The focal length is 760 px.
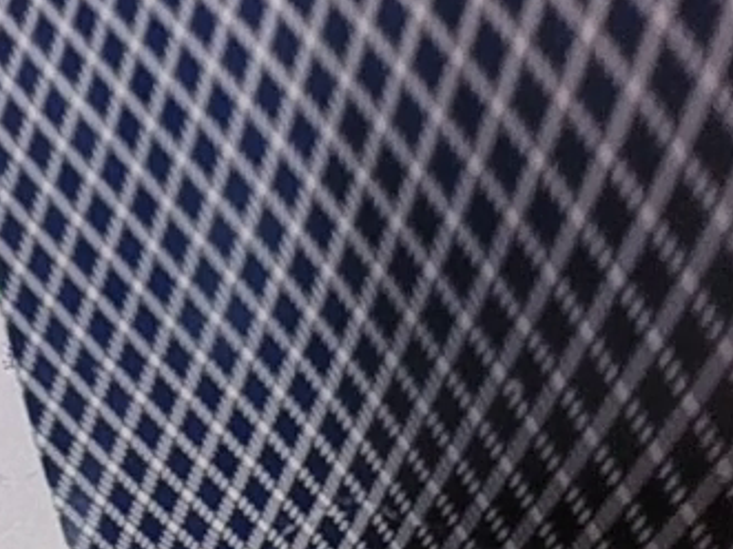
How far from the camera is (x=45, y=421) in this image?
2.90 inches

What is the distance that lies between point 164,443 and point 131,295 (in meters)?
0.02

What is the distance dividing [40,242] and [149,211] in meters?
0.01

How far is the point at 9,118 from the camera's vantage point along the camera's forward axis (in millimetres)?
58

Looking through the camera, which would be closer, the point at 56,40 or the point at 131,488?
the point at 56,40

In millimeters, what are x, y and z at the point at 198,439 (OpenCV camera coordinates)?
(-16, 16, 68)

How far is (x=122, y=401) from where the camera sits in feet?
0.23

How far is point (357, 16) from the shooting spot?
45 millimetres

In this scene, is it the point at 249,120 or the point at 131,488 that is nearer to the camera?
the point at 249,120

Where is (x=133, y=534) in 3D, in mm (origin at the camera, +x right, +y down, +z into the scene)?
(-25, 28, 76)

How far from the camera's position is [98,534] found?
7.8cm

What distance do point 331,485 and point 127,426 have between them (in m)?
0.02

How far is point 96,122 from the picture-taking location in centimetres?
5.5

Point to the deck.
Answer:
(375,291)

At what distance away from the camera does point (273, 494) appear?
68 millimetres

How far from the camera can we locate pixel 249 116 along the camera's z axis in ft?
0.17
